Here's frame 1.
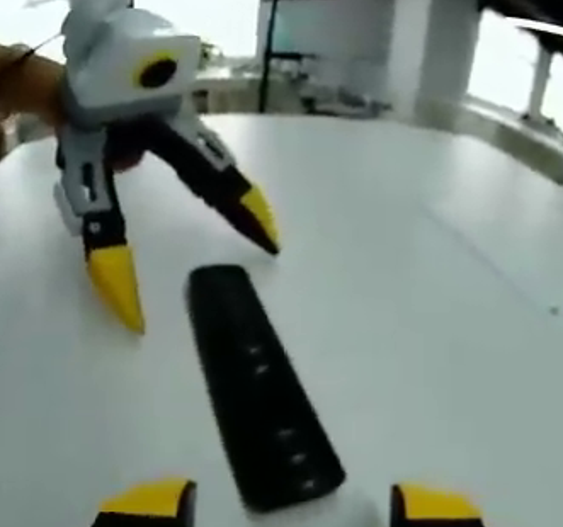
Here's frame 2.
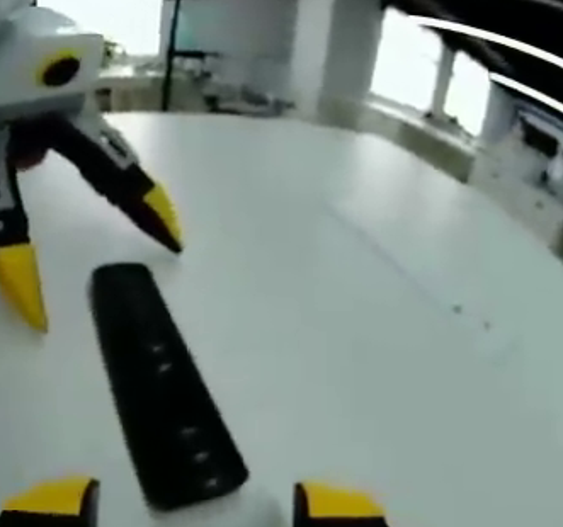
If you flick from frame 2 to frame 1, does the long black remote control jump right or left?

right

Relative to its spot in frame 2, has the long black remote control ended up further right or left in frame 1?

right

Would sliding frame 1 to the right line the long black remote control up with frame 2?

no

